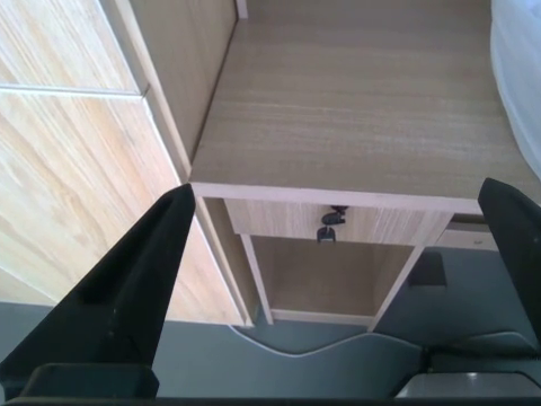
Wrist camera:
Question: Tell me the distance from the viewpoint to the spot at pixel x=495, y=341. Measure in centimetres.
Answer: 92.9

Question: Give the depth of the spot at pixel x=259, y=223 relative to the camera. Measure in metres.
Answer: 0.497

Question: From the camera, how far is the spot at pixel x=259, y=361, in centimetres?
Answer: 94.6

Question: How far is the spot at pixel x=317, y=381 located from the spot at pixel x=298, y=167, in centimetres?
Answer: 69.5

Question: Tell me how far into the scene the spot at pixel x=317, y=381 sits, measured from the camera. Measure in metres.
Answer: 0.911

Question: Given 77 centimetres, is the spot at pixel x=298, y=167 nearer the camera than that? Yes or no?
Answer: Yes.

